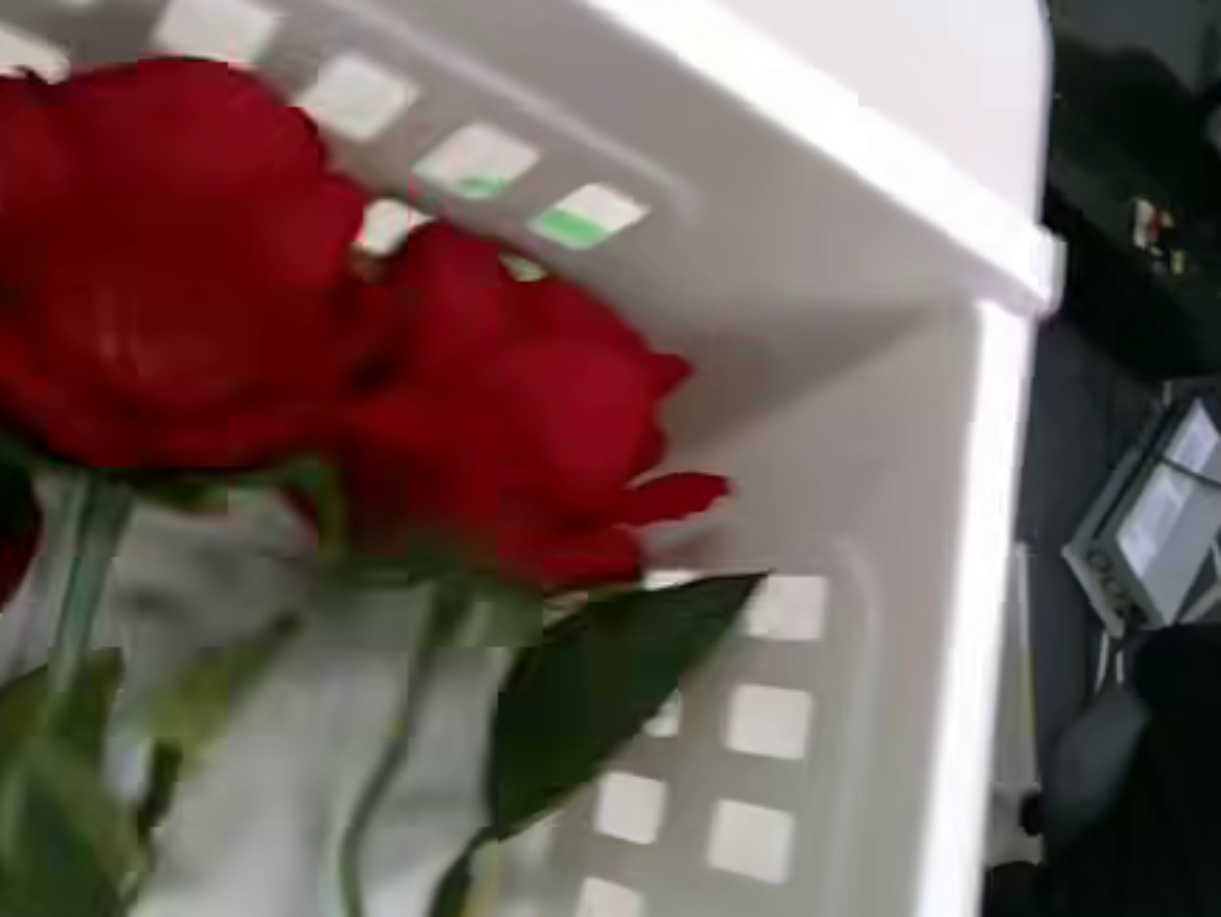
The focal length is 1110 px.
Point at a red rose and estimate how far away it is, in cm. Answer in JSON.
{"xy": [147, 263], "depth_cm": 16.0}
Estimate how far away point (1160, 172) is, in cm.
166.9
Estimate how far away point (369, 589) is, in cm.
24.7
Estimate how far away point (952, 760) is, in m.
0.208
